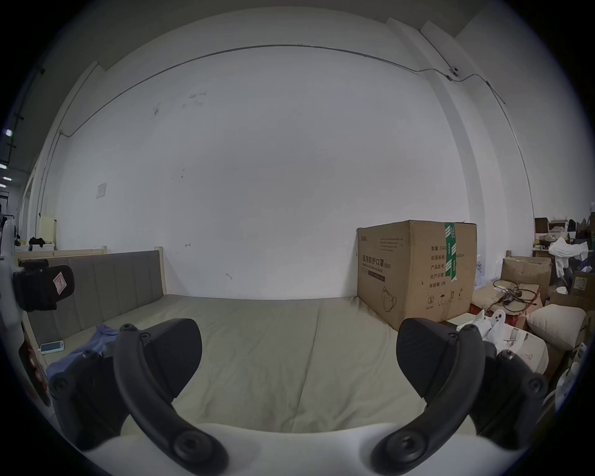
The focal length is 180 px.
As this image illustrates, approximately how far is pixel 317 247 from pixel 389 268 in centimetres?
54.3

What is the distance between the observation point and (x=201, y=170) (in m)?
1.181

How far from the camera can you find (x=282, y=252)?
47.61 inches

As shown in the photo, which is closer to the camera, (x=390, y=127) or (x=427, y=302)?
(x=427, y=302)

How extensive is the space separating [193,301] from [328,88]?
210.6 cm

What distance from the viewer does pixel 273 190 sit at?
3.972ft

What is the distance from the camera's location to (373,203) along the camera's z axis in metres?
1.241

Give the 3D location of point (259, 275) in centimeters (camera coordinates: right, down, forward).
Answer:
(-26.6, 26.4, 119.7)

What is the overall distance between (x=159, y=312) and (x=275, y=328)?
721mm

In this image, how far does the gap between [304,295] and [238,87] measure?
6.341 feet

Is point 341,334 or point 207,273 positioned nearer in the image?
point 341,334

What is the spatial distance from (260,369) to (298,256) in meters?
0.827

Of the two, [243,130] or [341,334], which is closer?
[341,334]

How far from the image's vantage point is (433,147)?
1.270 meters

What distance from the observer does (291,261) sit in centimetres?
121.2

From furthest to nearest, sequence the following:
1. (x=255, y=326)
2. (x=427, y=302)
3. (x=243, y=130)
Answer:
(x=243, y=130)
(x=255, y=326)
(x=427, y=302)

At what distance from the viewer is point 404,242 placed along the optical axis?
665mm

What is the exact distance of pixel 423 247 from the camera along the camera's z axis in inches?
24.50

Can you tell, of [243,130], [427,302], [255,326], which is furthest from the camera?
[243,130]

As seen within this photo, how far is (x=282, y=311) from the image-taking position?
0.962 metres

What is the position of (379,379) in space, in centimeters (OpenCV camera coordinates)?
(24.3, 41.8, 37.2)

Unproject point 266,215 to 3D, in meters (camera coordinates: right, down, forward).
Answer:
(-0.216, -0.159, 1.206)

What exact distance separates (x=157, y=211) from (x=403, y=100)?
8.535ft
